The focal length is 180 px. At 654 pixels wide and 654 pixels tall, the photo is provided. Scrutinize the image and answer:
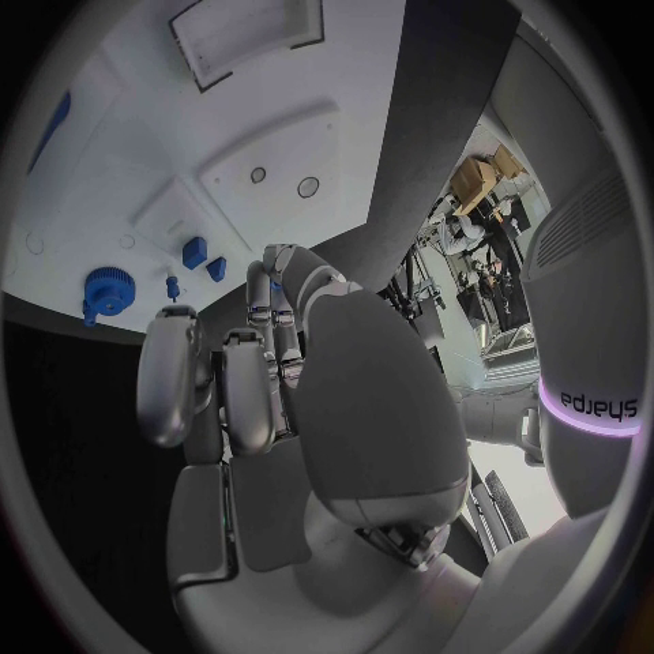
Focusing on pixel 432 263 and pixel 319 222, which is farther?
pixel 432 263

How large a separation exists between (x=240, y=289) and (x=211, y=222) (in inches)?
5.46

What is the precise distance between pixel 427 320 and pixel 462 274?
200.2 cm

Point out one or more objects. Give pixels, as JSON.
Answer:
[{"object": "gear", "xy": [104, 293]}]

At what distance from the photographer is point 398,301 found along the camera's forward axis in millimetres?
807

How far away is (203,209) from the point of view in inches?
4.76

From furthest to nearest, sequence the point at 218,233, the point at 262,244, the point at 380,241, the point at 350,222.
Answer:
the point at 380,241
the point at 350,222
the point at 262,244
the point at 218,233

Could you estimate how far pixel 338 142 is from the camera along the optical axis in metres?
0.12

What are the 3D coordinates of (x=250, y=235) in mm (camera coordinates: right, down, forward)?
(-77, -77, 174)

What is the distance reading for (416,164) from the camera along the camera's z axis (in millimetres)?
181

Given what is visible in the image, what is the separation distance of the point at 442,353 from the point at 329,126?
3728mm

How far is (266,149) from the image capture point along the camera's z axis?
0.10 metres

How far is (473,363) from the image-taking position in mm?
2860

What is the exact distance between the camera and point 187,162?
86 mm

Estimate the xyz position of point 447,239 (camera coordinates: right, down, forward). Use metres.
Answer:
(1.755, -0.992, 2.134)

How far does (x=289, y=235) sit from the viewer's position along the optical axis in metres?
0.21

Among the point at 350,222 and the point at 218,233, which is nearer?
the point at 218,233

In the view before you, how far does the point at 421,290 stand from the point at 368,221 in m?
1.43
